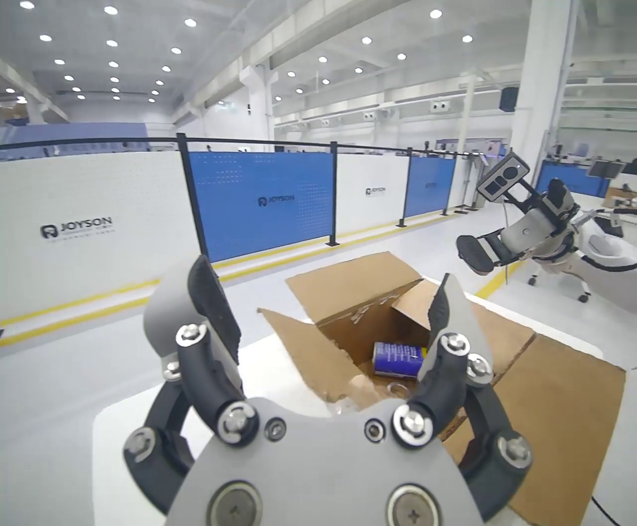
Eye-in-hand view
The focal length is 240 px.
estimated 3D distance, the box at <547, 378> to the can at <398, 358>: 0.2 metres.
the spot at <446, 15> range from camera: 5.6 metres.
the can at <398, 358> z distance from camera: 0.5 metres.
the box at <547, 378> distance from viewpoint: 0.3 metres.
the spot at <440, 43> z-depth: 6.4 metres.
